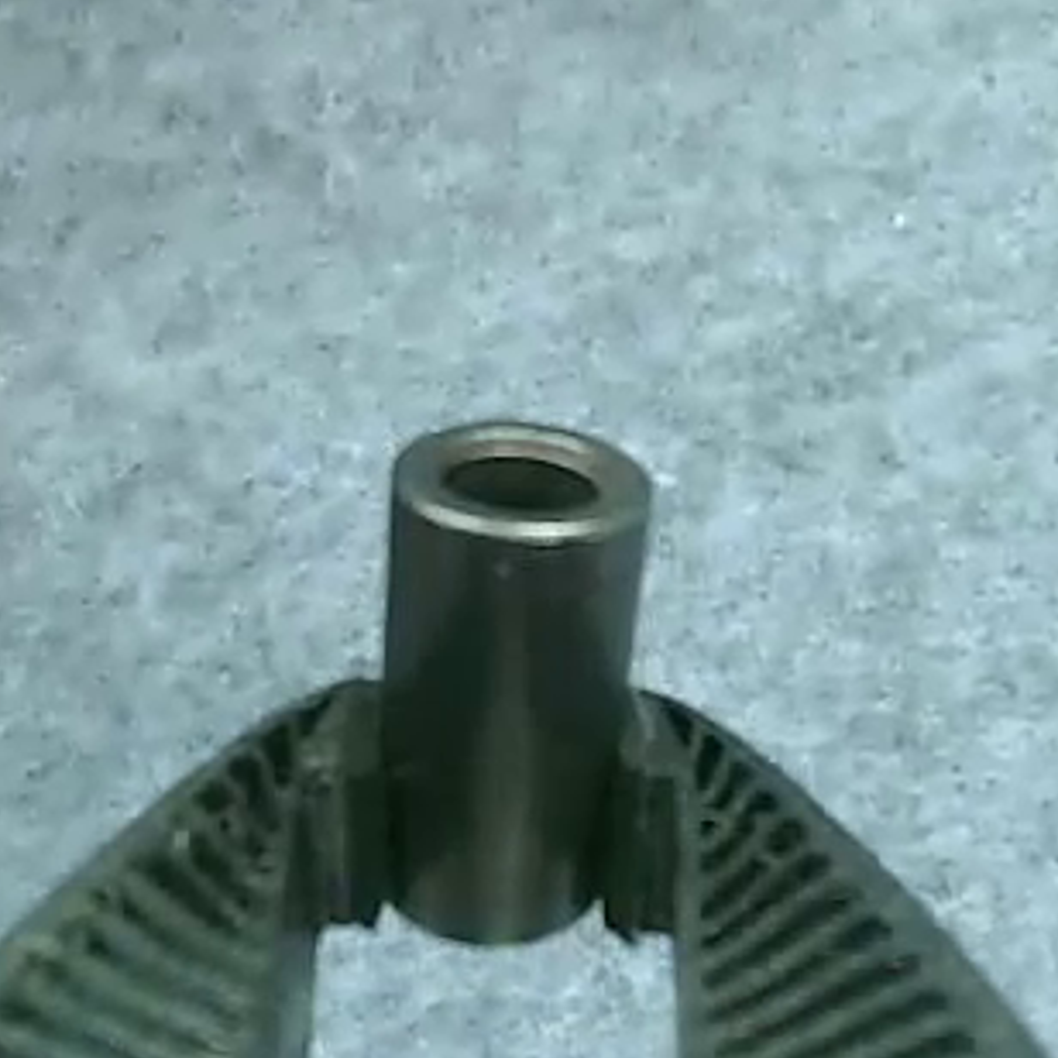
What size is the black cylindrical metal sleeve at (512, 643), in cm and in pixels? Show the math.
Real size ≈ 3.9 cm
Edges: (496, 943), (524, 429)
Size in pixels = √((524 − 496)² + (943 − 429)²) = 515 px
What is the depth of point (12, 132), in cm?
21.7
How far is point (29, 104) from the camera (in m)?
0.218
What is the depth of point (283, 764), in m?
0.113
